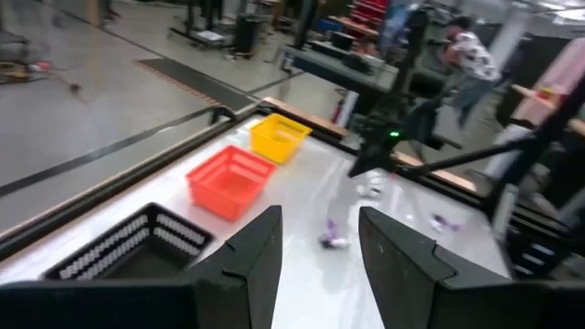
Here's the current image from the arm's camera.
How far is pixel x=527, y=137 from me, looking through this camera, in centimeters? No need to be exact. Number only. 71
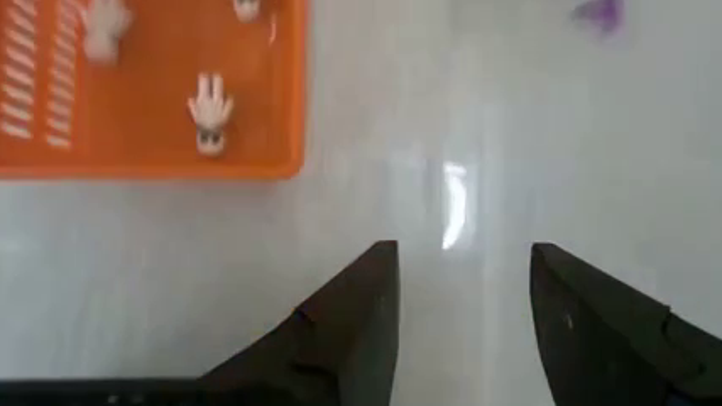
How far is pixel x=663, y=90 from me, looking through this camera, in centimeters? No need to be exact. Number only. 27
